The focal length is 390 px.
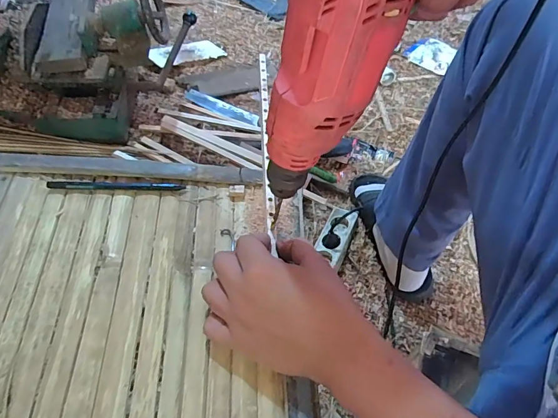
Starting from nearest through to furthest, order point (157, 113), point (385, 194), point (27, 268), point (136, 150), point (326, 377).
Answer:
point (326, 377), point (27, 268), point (385, 194), point (136, 150), point (157, 113)

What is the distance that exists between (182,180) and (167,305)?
0.141 meters

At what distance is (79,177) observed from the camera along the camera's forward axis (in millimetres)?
411

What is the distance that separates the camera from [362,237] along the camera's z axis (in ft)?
2.669

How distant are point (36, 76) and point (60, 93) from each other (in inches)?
2.22

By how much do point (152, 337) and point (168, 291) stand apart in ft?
0.142

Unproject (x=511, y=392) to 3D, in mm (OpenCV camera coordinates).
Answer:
(223, 176, 374)

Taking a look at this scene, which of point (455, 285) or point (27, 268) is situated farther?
point (455, 285)

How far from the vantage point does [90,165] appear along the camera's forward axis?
410mm

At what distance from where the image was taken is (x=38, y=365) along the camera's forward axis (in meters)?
0.306

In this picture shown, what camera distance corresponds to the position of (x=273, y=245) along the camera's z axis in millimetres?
377

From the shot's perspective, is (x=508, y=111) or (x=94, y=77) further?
(x=94, y=77)

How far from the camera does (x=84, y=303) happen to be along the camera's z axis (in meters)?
0.337

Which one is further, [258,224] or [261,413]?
[258,224]

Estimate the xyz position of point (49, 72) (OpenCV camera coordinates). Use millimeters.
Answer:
(-439, -260, 747)

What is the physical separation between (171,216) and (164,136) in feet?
1.791

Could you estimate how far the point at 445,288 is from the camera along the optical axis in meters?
0.784

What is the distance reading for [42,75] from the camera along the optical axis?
0.745 meters

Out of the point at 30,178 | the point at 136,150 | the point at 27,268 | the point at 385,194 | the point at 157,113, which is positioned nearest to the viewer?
the point at 27,268

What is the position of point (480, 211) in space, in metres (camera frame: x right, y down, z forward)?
(0.253, 0.003, 0.490)

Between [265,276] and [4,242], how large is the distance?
0.256 metres

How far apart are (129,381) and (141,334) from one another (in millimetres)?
37

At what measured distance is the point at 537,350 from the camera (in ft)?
1.243
